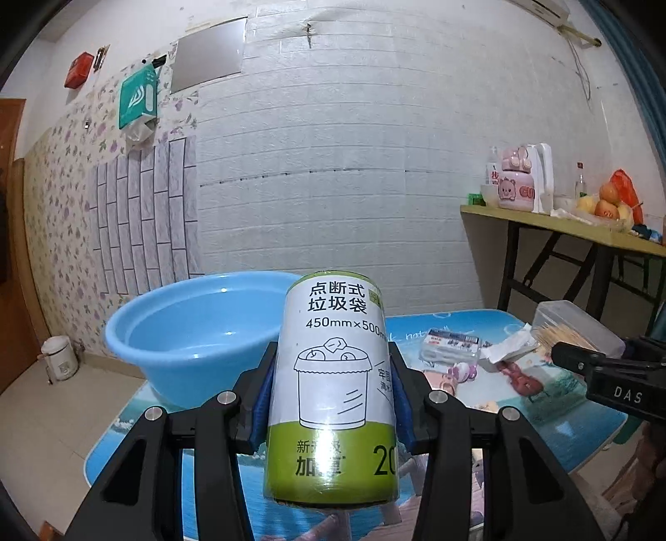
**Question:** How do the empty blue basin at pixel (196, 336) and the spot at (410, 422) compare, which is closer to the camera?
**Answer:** the spot at (410, 422)

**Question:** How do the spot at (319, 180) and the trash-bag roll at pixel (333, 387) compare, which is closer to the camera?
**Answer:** the trash-bag roll at pixel (333, 387)

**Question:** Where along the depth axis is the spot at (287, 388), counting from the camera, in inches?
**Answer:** 3.0 inches

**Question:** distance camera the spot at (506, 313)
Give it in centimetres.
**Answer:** 41.3 centimetres

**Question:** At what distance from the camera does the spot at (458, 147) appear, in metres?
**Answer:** 0.708 metres

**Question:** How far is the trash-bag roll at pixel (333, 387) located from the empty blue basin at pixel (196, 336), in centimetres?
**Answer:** 34.4 centimetres

